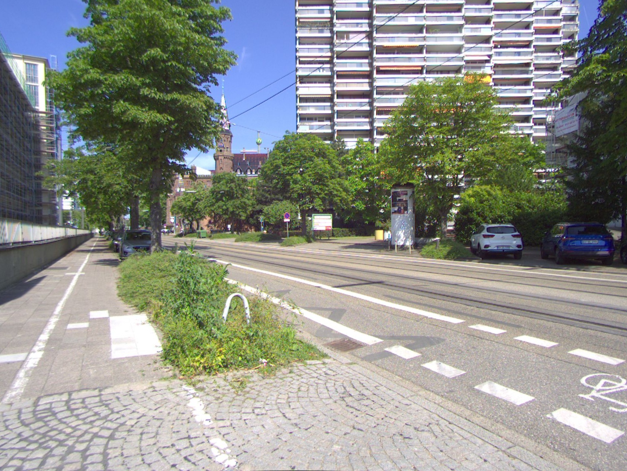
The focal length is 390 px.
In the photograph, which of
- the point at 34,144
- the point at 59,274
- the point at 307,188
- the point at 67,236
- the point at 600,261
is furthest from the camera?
the point at 34,144

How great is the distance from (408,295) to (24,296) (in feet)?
26.5

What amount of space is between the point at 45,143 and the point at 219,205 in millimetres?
32818

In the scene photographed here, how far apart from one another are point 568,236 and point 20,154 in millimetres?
68109

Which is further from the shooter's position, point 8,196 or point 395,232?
point 8,196

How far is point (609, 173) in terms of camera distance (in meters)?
17.9

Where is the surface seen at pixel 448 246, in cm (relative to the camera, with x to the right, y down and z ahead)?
(680, 53, 1984)

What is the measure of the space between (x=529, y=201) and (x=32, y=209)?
68.4 m

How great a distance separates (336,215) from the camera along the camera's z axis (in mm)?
57345

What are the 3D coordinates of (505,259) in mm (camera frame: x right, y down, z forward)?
(8362, 988, 17183)

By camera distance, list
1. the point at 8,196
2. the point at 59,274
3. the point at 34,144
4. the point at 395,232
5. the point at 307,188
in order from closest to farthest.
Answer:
the point at 59,274 → the point at 395,232 → the point at 307,188 → the point at 8,196 → the point at 34,144

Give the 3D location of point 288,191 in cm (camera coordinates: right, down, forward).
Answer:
(-269, -446, 4105)

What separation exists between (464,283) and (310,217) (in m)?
39.3

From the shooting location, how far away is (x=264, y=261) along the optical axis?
16239 millimetres

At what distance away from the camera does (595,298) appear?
7.95 metres

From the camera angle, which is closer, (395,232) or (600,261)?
(600,261)

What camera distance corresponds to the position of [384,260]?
16704mm

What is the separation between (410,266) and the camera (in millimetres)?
14041

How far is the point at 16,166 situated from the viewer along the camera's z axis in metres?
53.9

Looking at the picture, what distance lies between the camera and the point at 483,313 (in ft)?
22.0

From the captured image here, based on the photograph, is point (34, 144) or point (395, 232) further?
point (34, 144)

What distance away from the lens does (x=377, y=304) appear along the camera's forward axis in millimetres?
7719

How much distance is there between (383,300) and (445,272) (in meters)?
4.81
